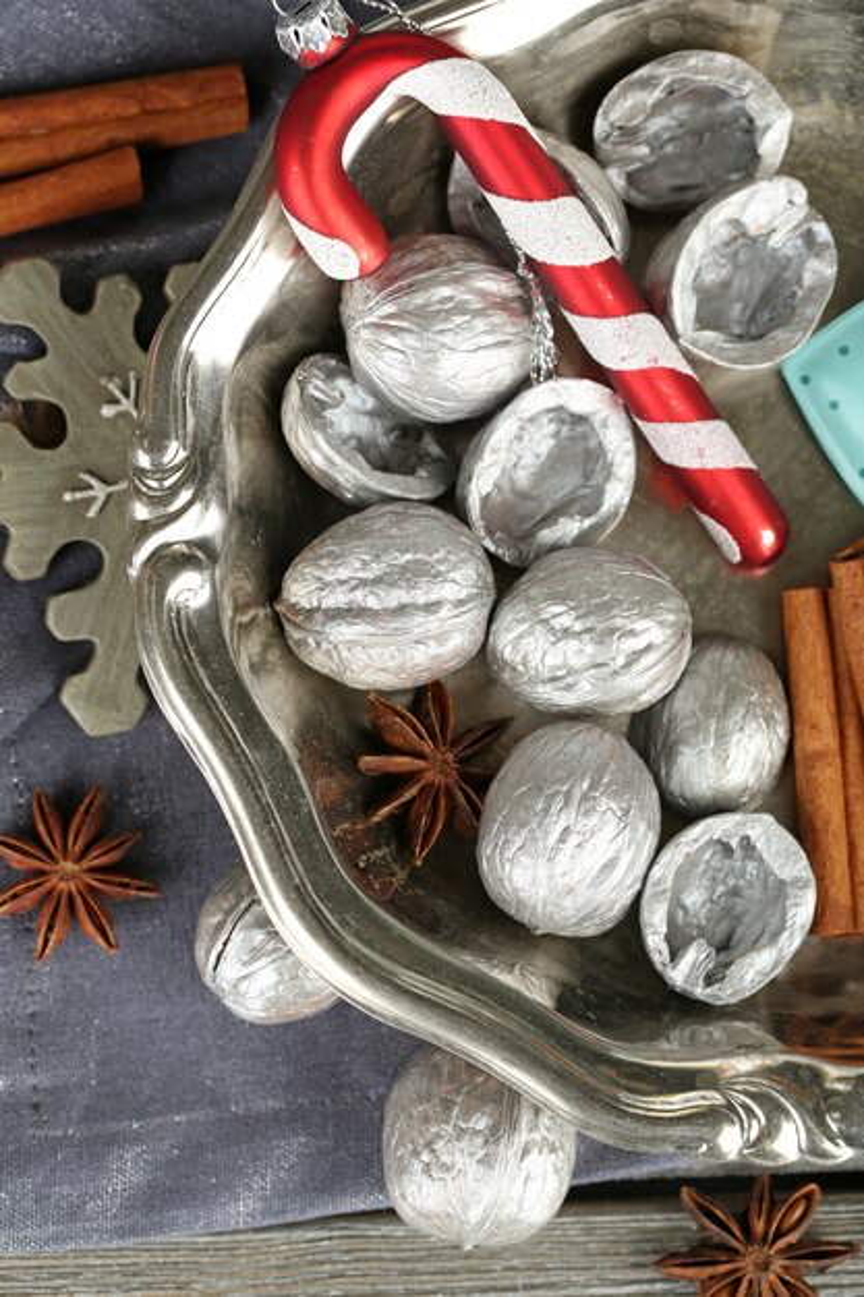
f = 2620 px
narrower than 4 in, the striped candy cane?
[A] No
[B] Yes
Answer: B
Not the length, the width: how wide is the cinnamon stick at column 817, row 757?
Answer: 0.3 in
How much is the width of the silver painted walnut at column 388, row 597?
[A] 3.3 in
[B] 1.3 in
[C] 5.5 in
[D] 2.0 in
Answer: B
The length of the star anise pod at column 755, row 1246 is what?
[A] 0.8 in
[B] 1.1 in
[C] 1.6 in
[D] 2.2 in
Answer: C
